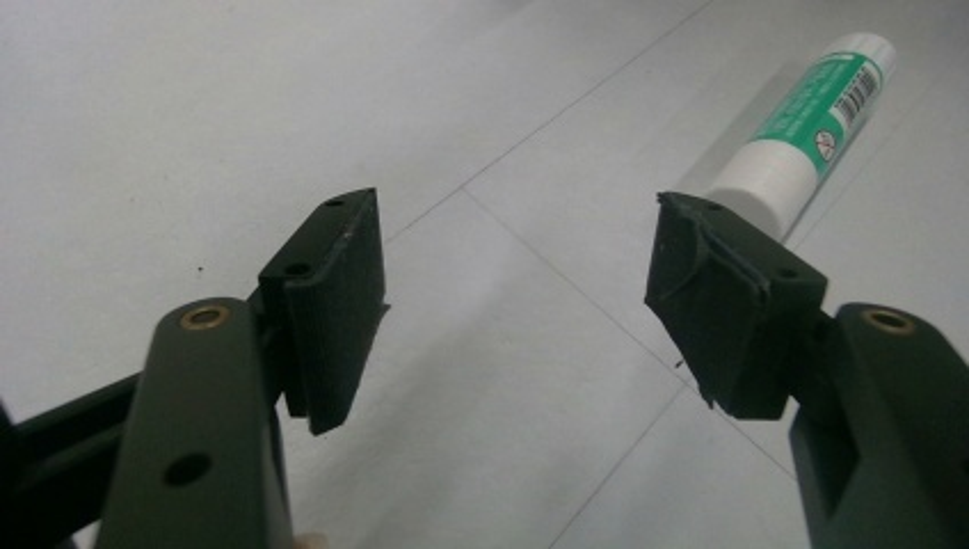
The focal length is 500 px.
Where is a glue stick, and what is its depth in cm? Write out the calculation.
Position in the image: (771, 177)
Opposite edges: (778, 106), (842, 150)
Apparent size = sqrt((842 - 778)^2 + (150 - 106)^2) = 78 px
True size ≈ 2.4 cm
Depth = focal length * true size / apparent size = 500 * 2.4 / 78 = 15.4 cm
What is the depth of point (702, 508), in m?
0.121
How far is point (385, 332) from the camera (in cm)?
14.0
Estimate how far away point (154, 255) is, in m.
0.148
